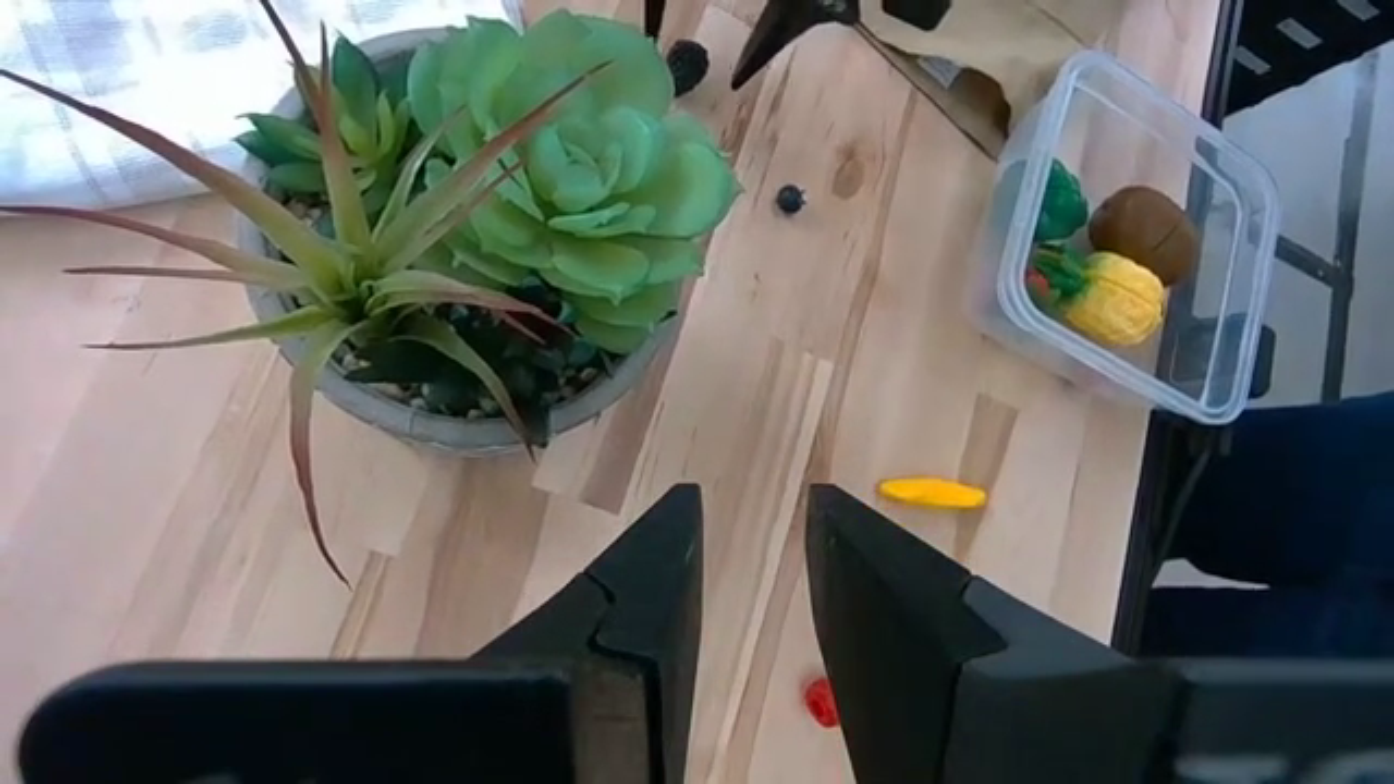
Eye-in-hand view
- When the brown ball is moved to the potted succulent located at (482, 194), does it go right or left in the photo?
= left
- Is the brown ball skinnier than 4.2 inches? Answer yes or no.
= yes
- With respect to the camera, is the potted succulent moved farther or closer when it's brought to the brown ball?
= farther
